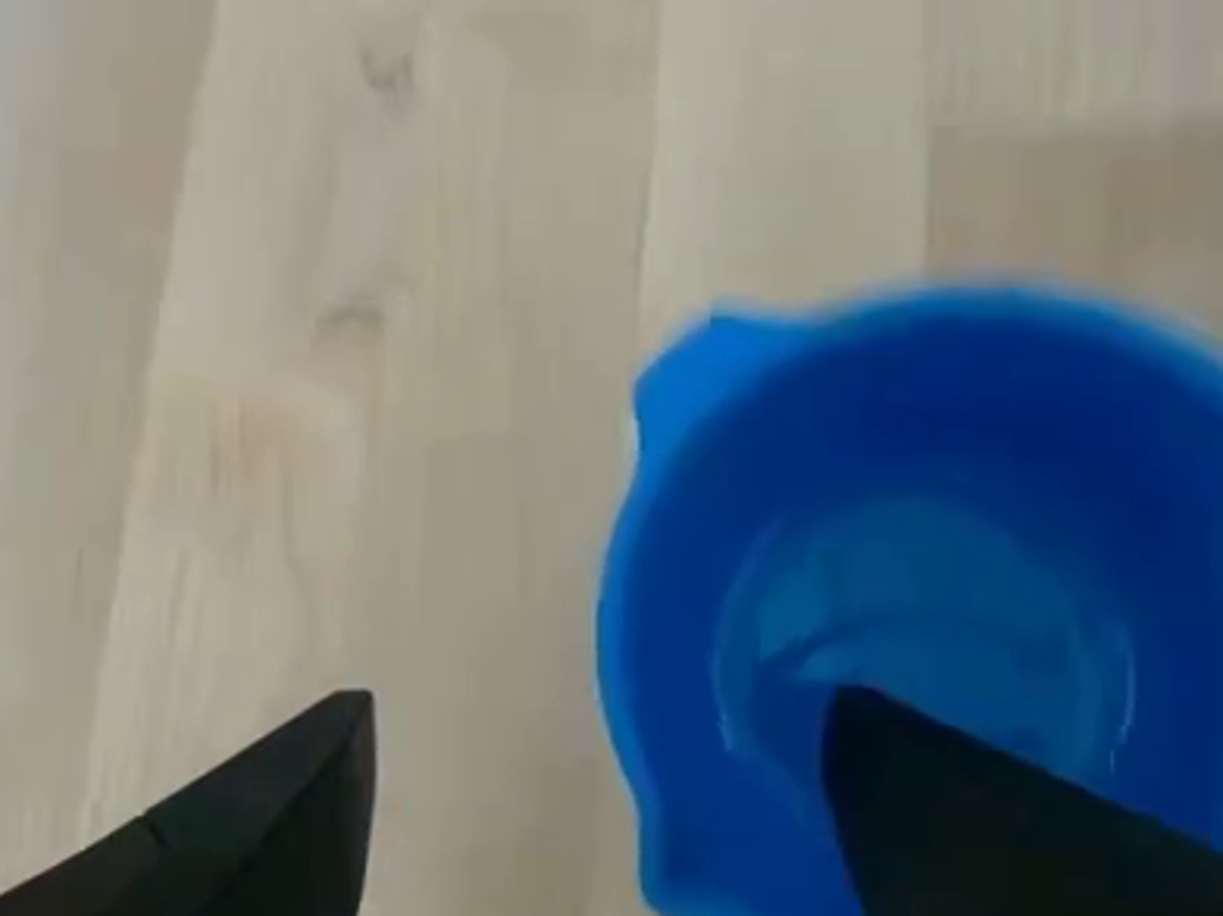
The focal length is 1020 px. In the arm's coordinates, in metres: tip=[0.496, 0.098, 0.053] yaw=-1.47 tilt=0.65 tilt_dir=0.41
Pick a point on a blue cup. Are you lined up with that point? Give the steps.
Blue cup: at (980, 511)
Going straight down, the gripper lands at: (617, 752)
Offset right in the image ≈ 0.049 m
Offset up in the image ≈ 0.036 m
Image right, in the arm's axes = (cos(yaw), sin(yaw)) = (cos(-1.47), sin(-1.47)) = (0.101, -0.995)
Image up, in the arm's axes = (-sin(yaw), cos(yaw)) = (0.995, 0.101)
Move = offset right × image right + offset up × image up = 0.049 × (0.101, -0.995) + 0.036 × (0.995, 0.101) = (0.041, -0.045) m
New position = tip + move = (0.496, 0.098) + (0.041, -0.045) = (0.537, 0.053) m
Distance to move = √(0.041² + (-0.045)²) = 0.061 m
Lined up (within 0.02 m)? 0.061 ≥ 0.02, so no
